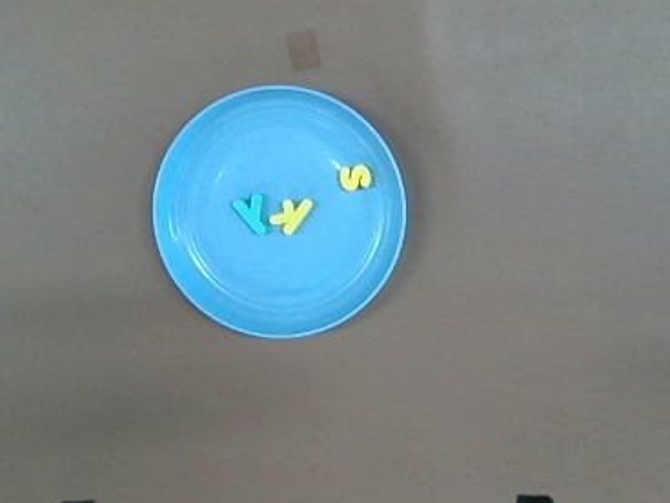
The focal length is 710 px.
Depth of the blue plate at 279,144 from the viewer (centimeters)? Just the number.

56.3

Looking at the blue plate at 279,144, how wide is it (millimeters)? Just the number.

196

